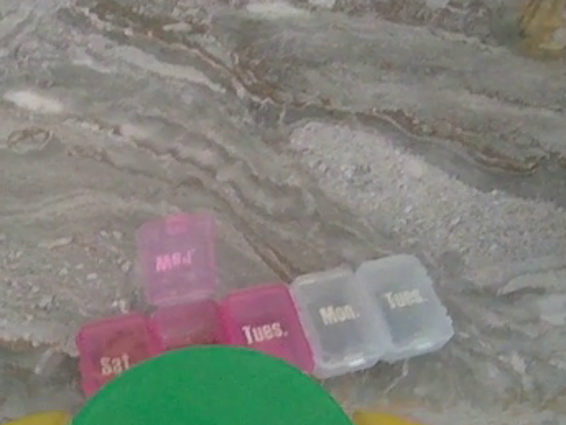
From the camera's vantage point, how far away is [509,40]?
402 millimetres

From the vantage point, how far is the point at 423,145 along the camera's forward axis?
0.35 metres

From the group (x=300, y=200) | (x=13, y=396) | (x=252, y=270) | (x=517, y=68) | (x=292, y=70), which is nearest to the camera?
(x=13, y=396)

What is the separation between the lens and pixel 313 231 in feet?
1.00

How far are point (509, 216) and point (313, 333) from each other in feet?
0.43

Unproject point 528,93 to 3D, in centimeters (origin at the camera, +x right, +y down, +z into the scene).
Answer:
(13.7, -6.7, 38.1)

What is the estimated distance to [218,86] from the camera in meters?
0.35

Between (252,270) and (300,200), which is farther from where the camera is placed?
(300,200)

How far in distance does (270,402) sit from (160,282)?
16.6 centimetres

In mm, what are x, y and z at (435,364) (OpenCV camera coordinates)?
(62, 63, 277)

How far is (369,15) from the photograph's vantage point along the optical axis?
403 millimetres

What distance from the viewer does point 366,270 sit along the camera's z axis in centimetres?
27.1

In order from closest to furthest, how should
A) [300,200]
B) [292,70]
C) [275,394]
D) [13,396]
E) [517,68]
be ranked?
[275,394], [13,396], [300,200], [292,70], [517,68]

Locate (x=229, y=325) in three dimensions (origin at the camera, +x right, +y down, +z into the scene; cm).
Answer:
(-2.1, 4.3, 24.8)

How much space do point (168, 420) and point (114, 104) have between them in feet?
0.92

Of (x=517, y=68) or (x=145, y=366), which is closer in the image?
(x=145, y=366)

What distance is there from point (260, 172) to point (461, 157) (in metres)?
0.10

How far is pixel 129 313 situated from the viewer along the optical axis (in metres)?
0.27

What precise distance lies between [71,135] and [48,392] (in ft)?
0.44

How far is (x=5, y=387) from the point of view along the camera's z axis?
242mm

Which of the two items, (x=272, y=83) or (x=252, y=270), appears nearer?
(x=252, y=270)

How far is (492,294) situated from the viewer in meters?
0.30

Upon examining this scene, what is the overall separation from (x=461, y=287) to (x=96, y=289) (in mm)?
162
